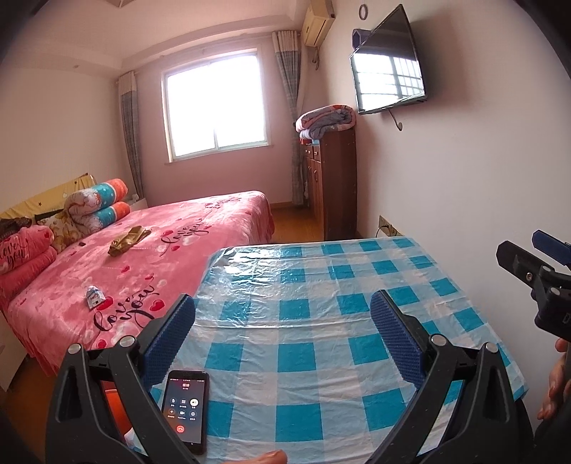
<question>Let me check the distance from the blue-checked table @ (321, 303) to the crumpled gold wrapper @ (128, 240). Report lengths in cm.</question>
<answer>Roughly 116.6 centimetres in a straight line.</answer>
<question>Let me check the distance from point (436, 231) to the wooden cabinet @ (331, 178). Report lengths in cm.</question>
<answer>Roughly 109.0 centimetres in a straight line.</answer>
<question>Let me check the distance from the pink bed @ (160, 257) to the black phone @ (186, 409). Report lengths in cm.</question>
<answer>Roughly 79.8 centimetres in a straight line.</answer>
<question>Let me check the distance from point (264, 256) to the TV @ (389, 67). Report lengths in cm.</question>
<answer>Roughly 98.0 centimetres in a straight line.</answer>
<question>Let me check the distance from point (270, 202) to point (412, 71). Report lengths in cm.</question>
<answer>Roughly 248.6 centimetres in a straight line.</answer>
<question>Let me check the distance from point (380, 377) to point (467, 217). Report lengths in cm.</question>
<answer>Roughly 65.1 centimetres in a straight line.</answer>
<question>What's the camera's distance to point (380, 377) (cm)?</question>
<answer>It's roughly 23.6 centimetres from the lens.</answer>
